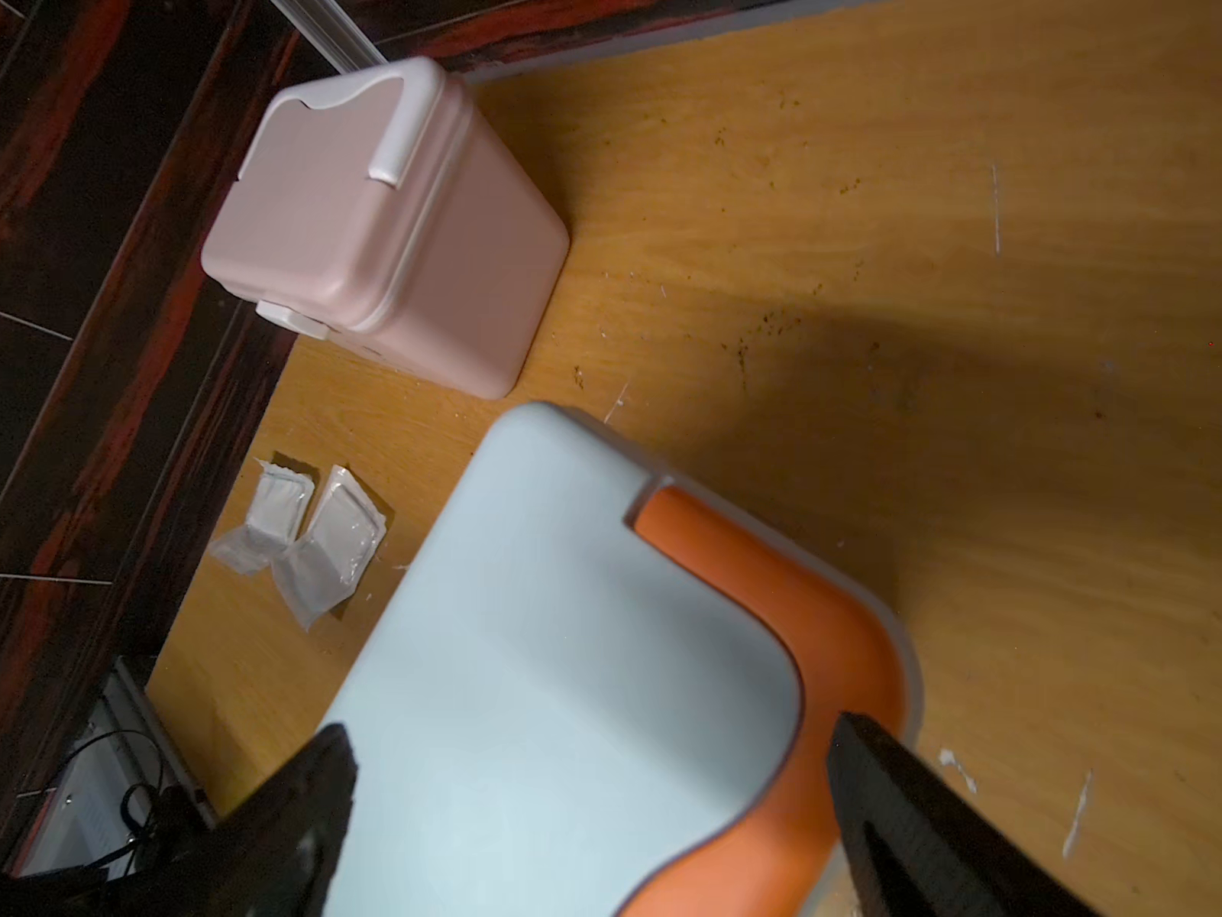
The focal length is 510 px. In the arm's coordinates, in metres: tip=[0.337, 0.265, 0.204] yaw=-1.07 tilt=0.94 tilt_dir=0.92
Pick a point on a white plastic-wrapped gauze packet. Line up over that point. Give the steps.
White plastic-wrapped gauze packet: at (318, 571)
Where the gripper would land: (669, 726)
Error right in the picture ≈ -0.382 m
Error up in the picture ≈ 0.085 m
Picture right, in the arm's axes = (cos(yaw), sin(yaw)) = (cos(-1.07), sin(-1.07)) = (0.480, -0.877)
Picture up, in the arm's axes = (-sin(yaw), cos(yaw)) = (0.877, 0.480)
Move = error right × picture right + error up × picture up = -0.382 × (0.480, -0.877) + 0.085 × (0.877, 0.480) = (-0.109, 0.376) m
Goal = tip + move = (0.337, 0.265) + (-0.109, 0.376) = (0.228, 0.641) m
Distance to move = √((-0.109)² + 0.376²) = 0.391 m
Lined up already (within 0.02 m)? 0.391 ≥ 0.02, so no
